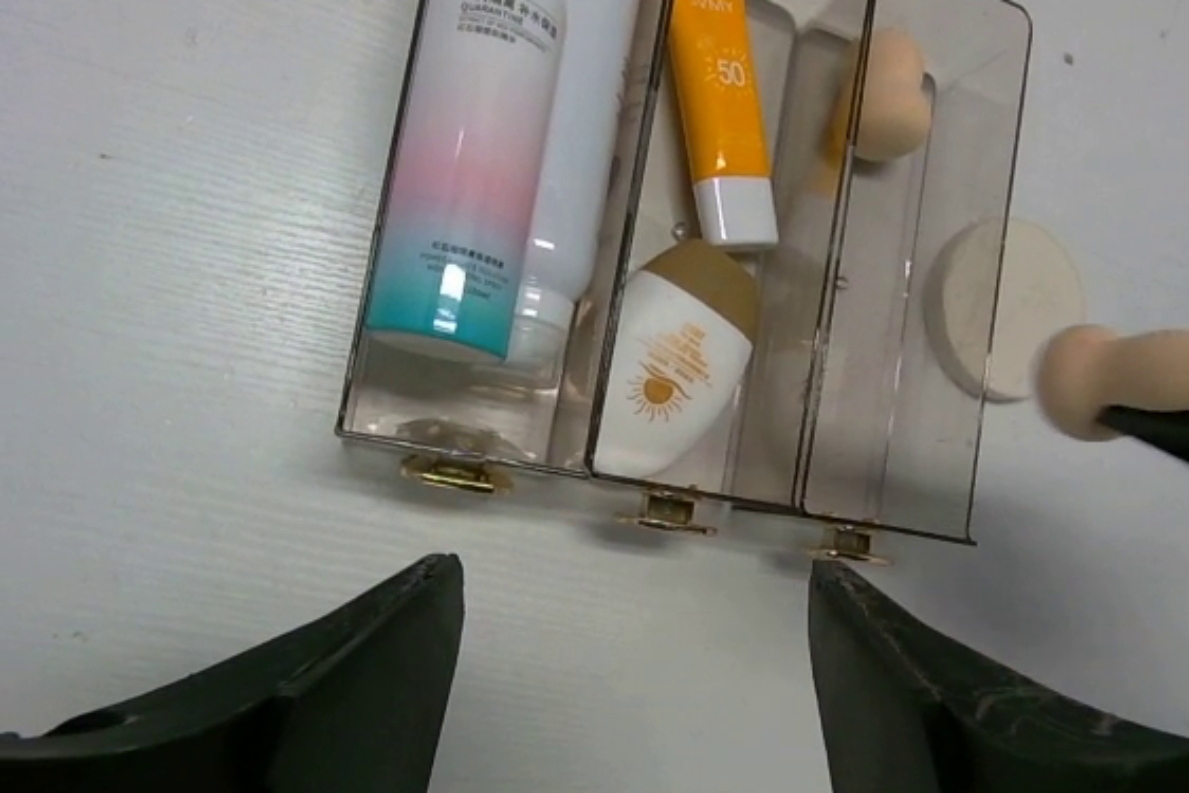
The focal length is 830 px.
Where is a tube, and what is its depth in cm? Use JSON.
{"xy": [711, 47], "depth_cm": 33.0}
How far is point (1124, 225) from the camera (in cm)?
44.2
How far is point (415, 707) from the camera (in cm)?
12.3
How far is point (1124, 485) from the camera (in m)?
0.443
